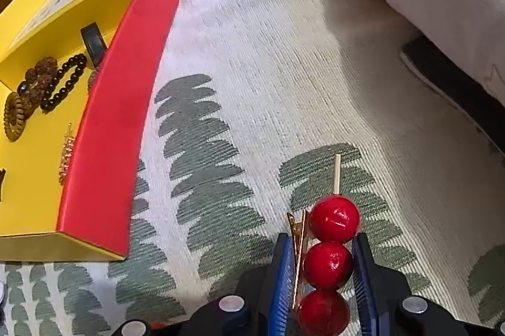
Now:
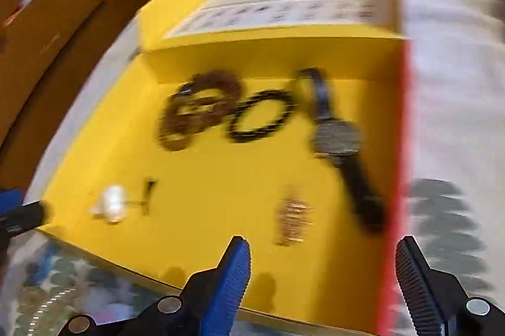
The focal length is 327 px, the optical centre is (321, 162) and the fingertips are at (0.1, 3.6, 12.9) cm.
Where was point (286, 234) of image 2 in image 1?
[65, 170]
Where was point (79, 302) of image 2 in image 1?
out of view
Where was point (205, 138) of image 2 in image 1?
[32, 119]
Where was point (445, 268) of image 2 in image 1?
[184, 161]
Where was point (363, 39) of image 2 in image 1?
out of view
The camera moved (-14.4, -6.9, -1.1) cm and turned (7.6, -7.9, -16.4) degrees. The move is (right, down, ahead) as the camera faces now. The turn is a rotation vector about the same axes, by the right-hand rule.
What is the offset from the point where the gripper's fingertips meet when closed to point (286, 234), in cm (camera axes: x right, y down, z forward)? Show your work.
In image 1: (65, 170)
Lens distortion: too large to triangulate
Estimated depth: about 23.7 cm
Right of the camera = (x - centre x) * depth / focal length = (286 - 321) * 23.7 / 327 = -2.5 cm
Down from the camera = (y - centre y) * depth / focal length = (234 - 162) * 23.7 / 327 = 5.2 cm
Offset = (right, down, depth) - fingertips = (-2.5, 5.2, 23.7) - (0.1, 3.6, 12.9) = (-2.6, 1.6, 10.8) cm
Between the fingers? no
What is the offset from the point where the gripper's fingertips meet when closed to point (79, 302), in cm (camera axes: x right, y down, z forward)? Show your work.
In image 1: out of view, so can't triangulate
Estimated depth: about 21.2 cm
Right of the camera: about -21.6 cm
Down from the camera: about 12.5 cm
Offset = (right, down, depth) - fingertips = (-21.6, 12.5, 21.2) - (0.1, 3.6, 12.9) = (-21.7, 8.9, 8.3) cm
Between the fingers? no
